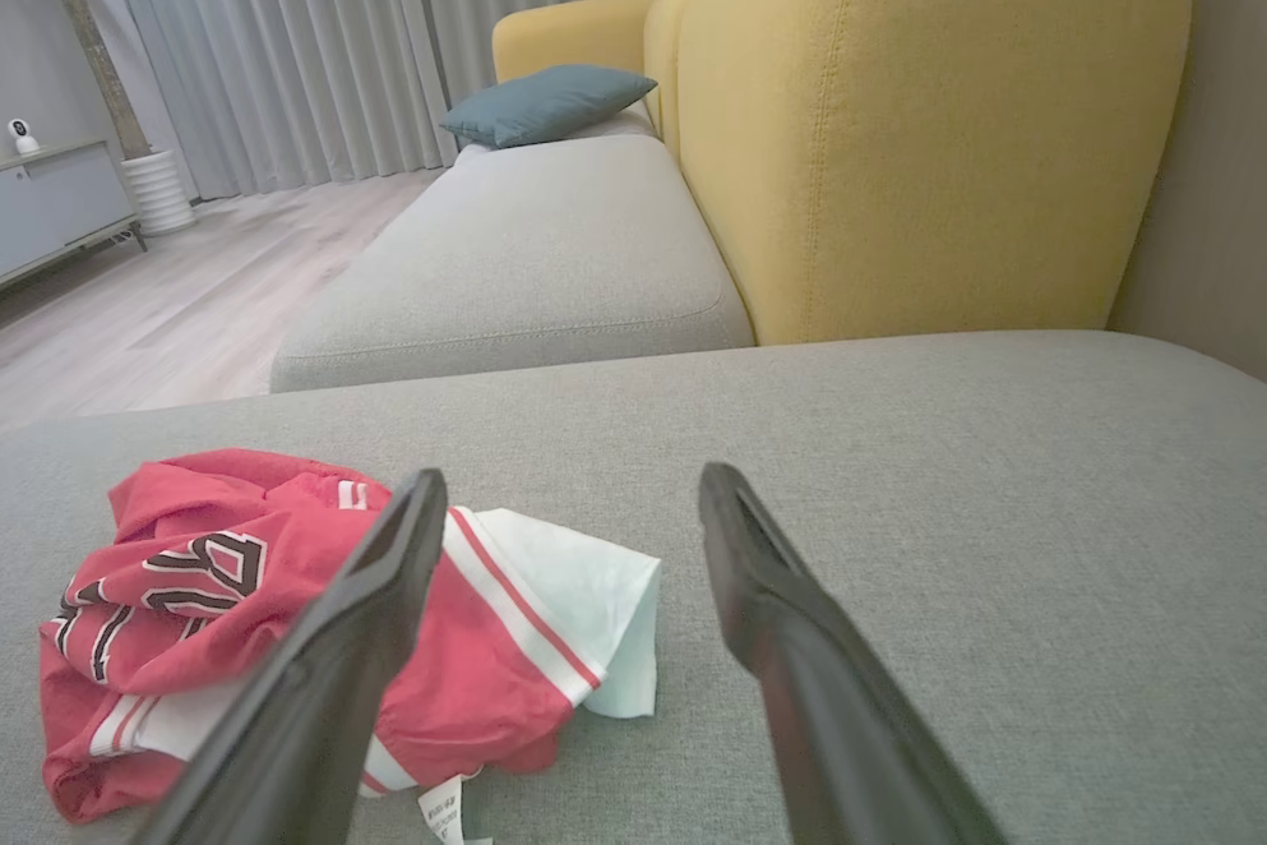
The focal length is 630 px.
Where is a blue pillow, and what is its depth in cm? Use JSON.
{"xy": [526, 112], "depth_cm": 159.5}
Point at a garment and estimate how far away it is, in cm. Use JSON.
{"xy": [190, 502], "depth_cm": 28.8}
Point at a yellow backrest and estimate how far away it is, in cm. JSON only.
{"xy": [928, 68], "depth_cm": 46.7}
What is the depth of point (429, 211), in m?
1.090
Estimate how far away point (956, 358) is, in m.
0.438
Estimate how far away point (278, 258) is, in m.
2.449
